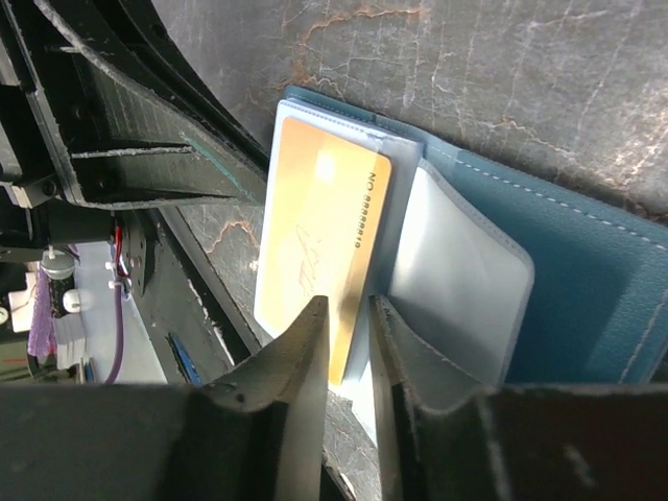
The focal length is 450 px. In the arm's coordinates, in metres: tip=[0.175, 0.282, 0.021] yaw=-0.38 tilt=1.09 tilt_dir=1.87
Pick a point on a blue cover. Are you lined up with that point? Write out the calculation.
Blue cover: at (620, 266)
Where the gripper would land if lowered vertically: (349, 303)
Error right in the picture ≈ 0.078 m
Error up in the picture ≈ 0.020 m
Picture right, in the arm's axes = (cos(yaw), sin(yaw)) = (cos(-0.38), sin(-0.38)) = (0.929, -0.371)
Picture up, in the arm's axes = (-sin(yaw), cos(yaw)) = (0.371, 0.929)
Move = error right × picture right + error up × picture up = 0.078 × (0.929, -0.371) + 0.020 × (0.371, 0.929) = (0.080, -0.010) m
Target = tip + move = (0.175, 0.282) + (0.080, -0.010) = (0.255, 0.272) m
Distance to move = √(0.080² + (-0.010)²) = 0.081 m
Lined up (within 0.02 m)? 0.081 ≥ 0.02, so no
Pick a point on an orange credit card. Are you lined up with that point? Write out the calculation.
Orange credit card: at (328, 182)
Where the gripper would land if lowered vertically: (349, 303)
Error right in the picture ≈ -0.008 m
Error up in the picture ≈ 0.040 m
Picture right, in the arm's axes = (cos(yaw), sin(yaw)) = (cos(-0.38), sin(-0.38)) = (0.929, -0.371)
Picture up, in the arm's axes = (-sin(yaw), cos(yaw)) = (0.371, 0.929)
Move = error right × picture right + error up × picture up = -0.008 × (0.929, -0.371) + 0.040 × (0.371, 0.929) = (0.007, 0.040) m
Target = tip + move = (0.175, 0.282) + (0.007, 0.040) = (0.182, 0.322) m
Distance to move = √(0.007² + 0.040²) = 0.041 m
Lined up (within 0.02 m)? 0.041 ≥ 0.02, so no
